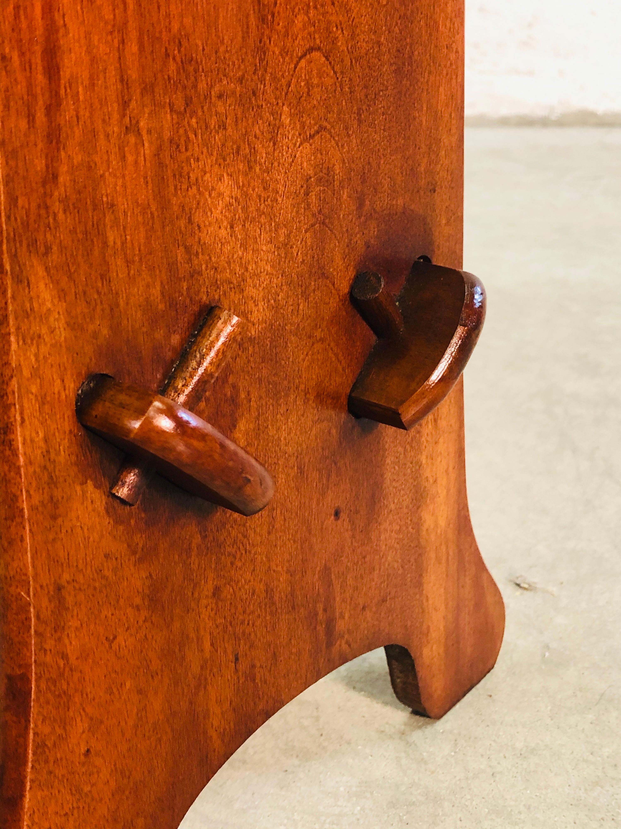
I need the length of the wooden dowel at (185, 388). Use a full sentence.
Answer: Along its longest axis, the wooden dowel at (185, 388) measures 9.5 cm.
